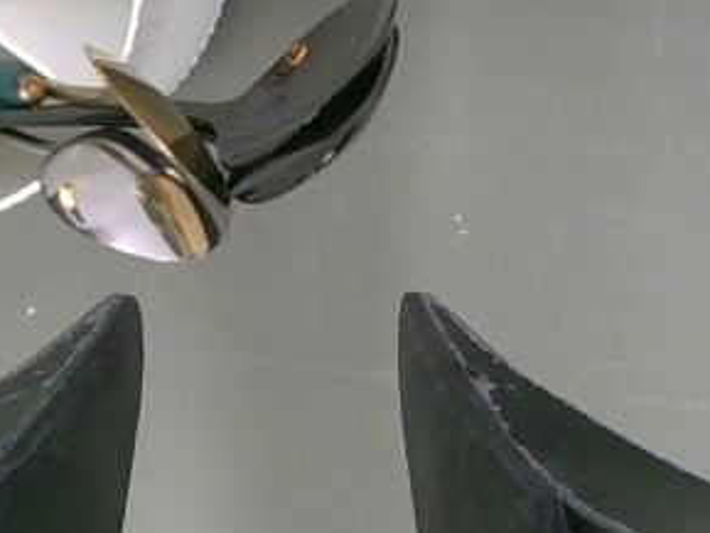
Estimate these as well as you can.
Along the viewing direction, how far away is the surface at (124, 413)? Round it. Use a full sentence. The distance between the lens and the surface at (124, 413) is 13 cm.
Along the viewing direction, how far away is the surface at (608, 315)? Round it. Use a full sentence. The distance between the lens and the surface at (608, 315) is 32 cm.
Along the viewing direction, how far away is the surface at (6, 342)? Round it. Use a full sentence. The distance between the lens and the surface at (6, 342) is 38 cm.
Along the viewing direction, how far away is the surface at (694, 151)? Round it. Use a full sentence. The distance between the lens and the surface at (694, 151) is 29 cm.
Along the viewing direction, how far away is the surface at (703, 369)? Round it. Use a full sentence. The distance between the lens and the surface at (703, 369) is 32 cm.
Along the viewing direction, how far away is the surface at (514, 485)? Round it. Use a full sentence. The distance between the lens and the surface at (514, 485) is 8 cm.
